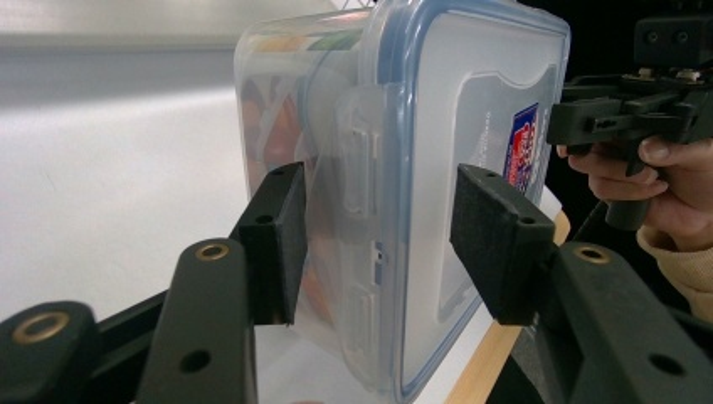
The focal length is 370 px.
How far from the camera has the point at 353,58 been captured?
0.101 m

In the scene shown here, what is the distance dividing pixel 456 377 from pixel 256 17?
33.4 centimetres

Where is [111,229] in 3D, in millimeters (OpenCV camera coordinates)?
(-118, 14, 176)

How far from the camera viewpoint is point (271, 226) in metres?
0.080

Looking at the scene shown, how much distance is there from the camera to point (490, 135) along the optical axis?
0.563ft

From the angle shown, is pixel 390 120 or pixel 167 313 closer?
pixel 167 313

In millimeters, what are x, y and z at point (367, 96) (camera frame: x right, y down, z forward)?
(3, -28, 98)

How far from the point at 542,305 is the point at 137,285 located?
0.553 feet

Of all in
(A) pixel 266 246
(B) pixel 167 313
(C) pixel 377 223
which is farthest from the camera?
(C) pixel 377 223

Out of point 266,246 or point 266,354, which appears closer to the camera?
point 266,246

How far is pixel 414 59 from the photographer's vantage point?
0.094 m

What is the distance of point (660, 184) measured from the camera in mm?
257

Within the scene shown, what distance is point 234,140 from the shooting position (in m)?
0.252

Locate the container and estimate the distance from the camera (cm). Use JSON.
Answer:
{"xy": [438, 127], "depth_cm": 12.1}

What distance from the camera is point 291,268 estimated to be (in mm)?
90

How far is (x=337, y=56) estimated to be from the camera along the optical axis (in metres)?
0.106

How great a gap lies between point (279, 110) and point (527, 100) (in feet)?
0.448

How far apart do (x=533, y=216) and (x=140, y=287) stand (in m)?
0.168
